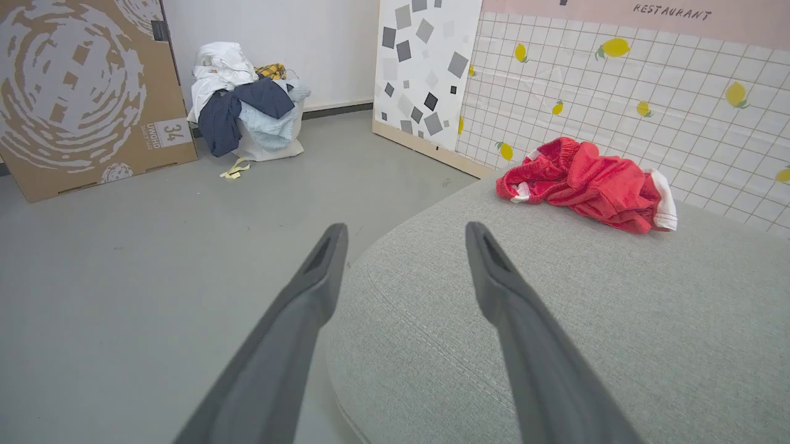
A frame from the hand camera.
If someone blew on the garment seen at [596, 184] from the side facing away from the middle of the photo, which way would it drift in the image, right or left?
left
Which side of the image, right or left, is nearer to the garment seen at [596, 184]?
right
